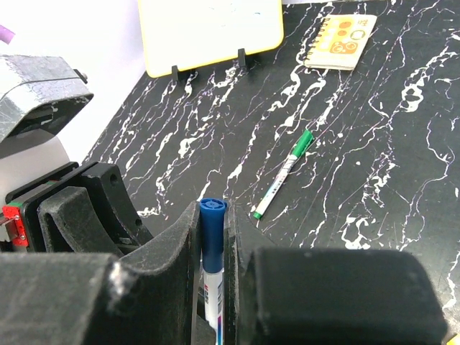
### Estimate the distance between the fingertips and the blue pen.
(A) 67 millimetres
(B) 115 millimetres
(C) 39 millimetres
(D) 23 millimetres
D

